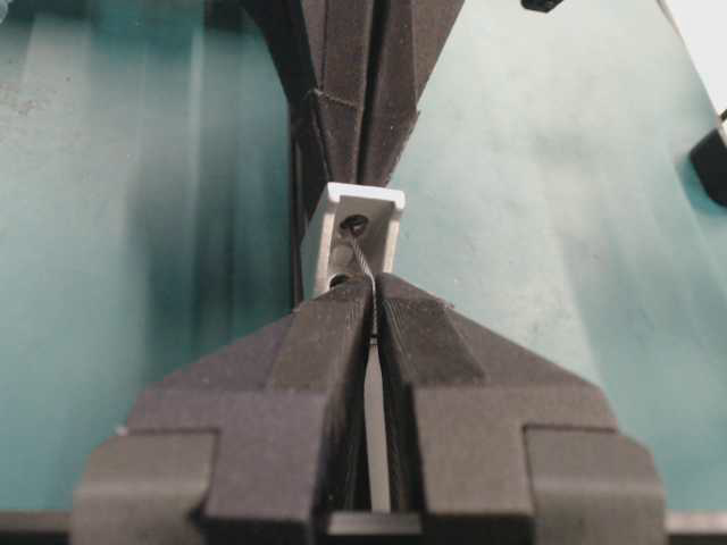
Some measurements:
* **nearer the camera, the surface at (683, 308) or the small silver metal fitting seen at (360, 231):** The small silver metal fitting seen at (360, 231)
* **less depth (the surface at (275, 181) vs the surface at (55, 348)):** The surface at (55, 348)
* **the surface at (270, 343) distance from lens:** 8.8 centimetres
